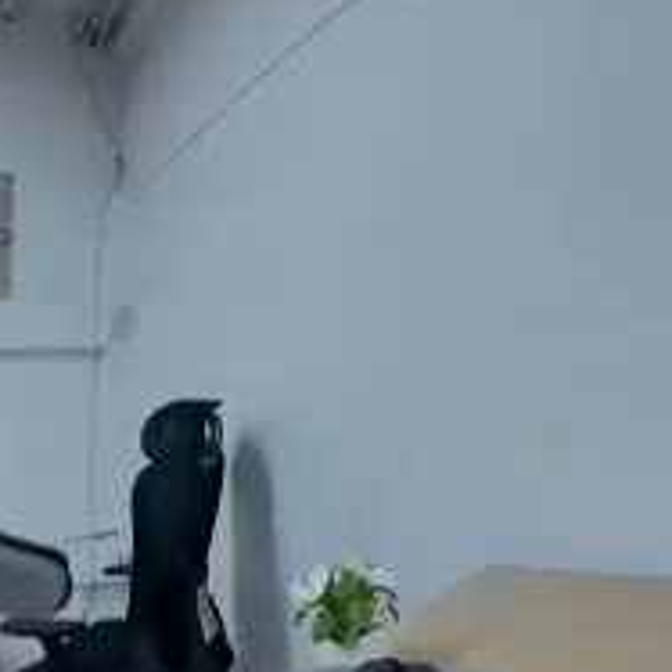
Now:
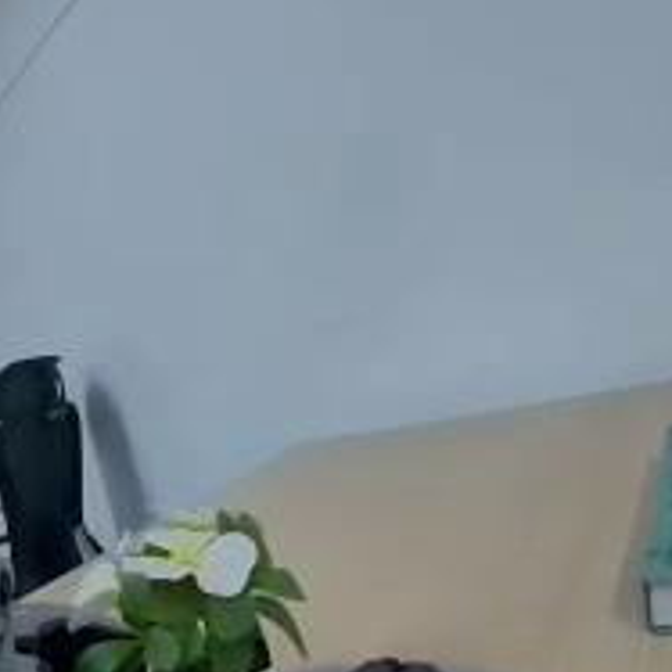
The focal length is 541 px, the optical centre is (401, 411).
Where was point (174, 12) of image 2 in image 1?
[424, 68]
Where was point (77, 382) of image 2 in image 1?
[231, 429]
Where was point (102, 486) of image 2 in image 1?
[232, 546]
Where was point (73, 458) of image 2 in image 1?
[209, 509]
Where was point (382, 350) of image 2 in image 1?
[615, 479]
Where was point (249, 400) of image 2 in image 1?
[434, 498]
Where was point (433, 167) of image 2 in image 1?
out of view
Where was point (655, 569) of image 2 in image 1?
out of view
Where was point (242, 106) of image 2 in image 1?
[494, 180]
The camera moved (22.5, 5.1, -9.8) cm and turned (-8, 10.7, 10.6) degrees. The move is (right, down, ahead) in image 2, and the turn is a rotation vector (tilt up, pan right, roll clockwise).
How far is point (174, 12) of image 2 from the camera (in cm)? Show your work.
Same point in image 1: (424, 68)
Lens distortion: too large to triangulate
Estimated depth ≈ 99.5 cm
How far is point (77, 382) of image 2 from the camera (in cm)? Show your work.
Same point in image 1: (231, 429)
Lens distortion: too large to triangulate
Estimated depth ≈ 157.9 cm
